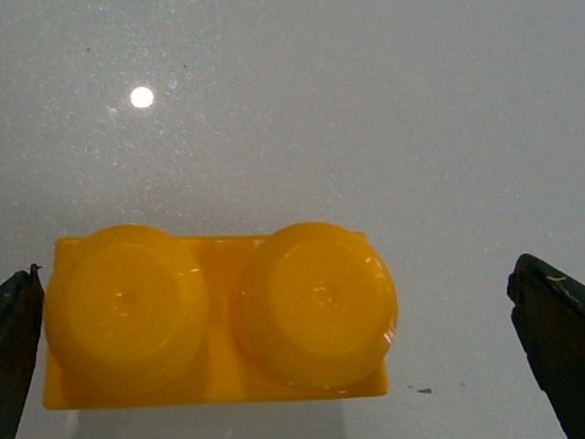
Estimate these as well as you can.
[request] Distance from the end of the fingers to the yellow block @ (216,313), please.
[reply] About 0.012 metres
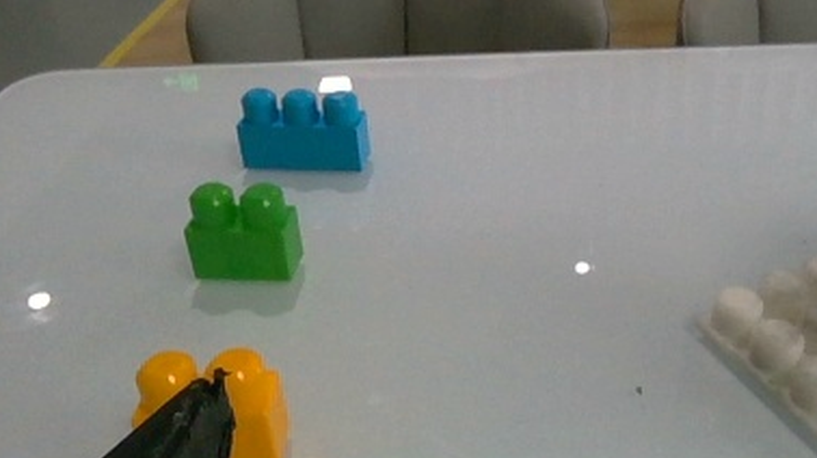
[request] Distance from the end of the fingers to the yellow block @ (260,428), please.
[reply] About 0.332 metres
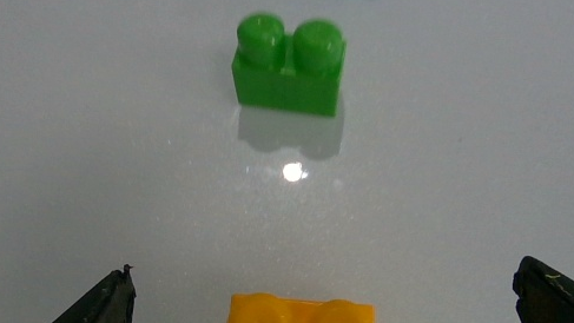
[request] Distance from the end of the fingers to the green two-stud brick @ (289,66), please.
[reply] About 0.187 metres
